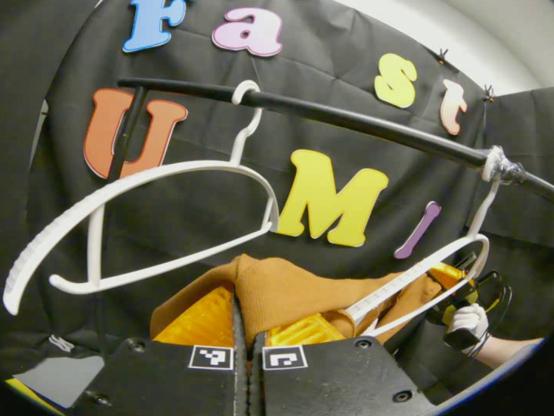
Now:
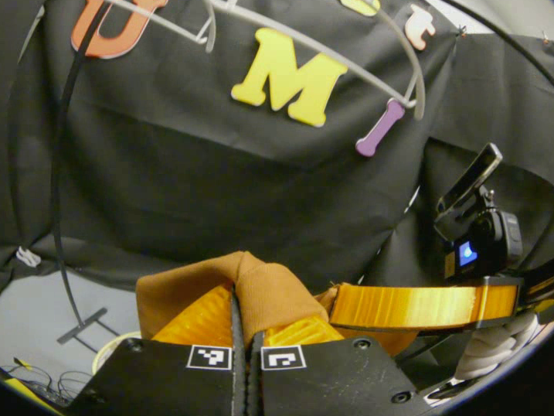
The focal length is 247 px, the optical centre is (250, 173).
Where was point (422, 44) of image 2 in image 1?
[456, 128]
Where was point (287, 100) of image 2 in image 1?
[326, 227]
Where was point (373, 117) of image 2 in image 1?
[411, 224]
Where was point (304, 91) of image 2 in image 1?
[343, 215]
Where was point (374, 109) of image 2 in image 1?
[412, 216]
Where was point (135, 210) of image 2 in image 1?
hidden
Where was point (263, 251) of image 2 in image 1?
hidden
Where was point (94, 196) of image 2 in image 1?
[126, 314]
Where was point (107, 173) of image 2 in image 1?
[139, 297]
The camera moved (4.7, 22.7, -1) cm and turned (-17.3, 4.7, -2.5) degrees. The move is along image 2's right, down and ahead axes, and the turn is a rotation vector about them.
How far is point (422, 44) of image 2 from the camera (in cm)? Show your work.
In image 1: (456, 128)
Lens distortion: too large to triangulate
Depth ≈ 69.0 cm
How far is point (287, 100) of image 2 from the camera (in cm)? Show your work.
In image 1: (326, 227)
Lens distortion: too large to triangulate
Depth ≈ 72.3 cm
